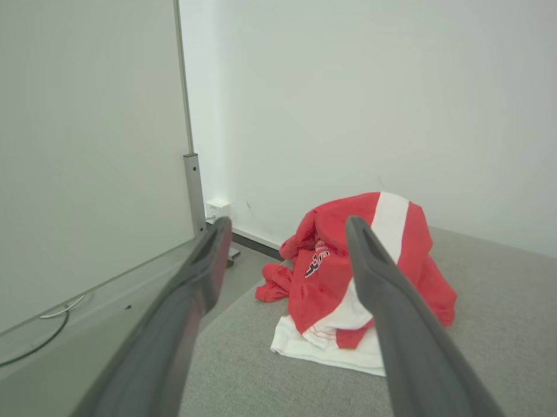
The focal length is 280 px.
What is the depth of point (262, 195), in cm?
93.9
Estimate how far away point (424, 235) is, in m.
0.305
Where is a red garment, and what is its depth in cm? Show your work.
Position in the image: (330, 316)
Edges: (333, 201), (365, 332)
Span in pixels = sqrt((365 - 333)^2 + (332 - 201)^2) = 135 px
Physical span ≈ 14.9 cm
Distance = focal length * physical span / span in pixels = 280 * 14.9 / 135 = 30.9 cm
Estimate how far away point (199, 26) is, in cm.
81.3
